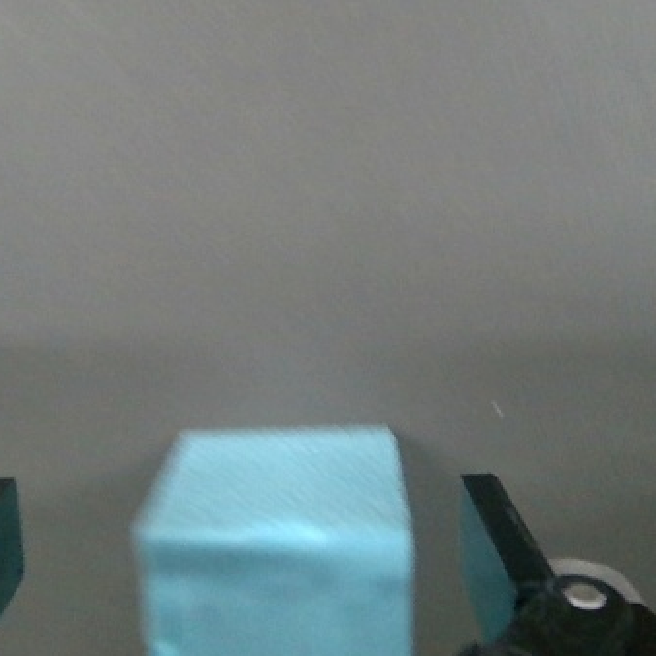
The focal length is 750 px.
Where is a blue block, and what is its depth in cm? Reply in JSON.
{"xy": [274, 571], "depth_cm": 15.6}
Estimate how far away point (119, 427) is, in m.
0.210
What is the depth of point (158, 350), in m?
0.208
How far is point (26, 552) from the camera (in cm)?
21.6
